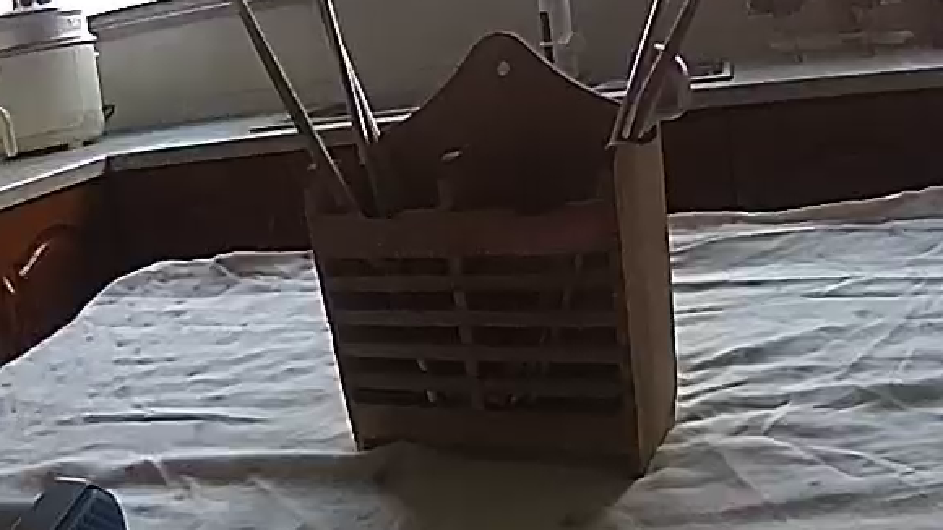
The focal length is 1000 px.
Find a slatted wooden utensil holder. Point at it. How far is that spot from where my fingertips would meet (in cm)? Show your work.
Where the fingertips would meet: at (544, 473), depth ≈ 12.9 cm
Slatted wooden utensil holder: at (500, 326), depth ≈ 41.8 cm
Forward = object depth − fingertip depth = 41.8 − 12.9 = 28.9 cm
Right of the fingertips ≈ -1.6 cm
Down from the fingertips ≈ 1.7 cm
Total distance = √(forward² + right² + down²) = √(28.9² + (-1.6)² + 1.7²) = 29.0 cm
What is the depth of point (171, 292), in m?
0.795
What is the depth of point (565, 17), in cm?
188.0
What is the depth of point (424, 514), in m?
0.389
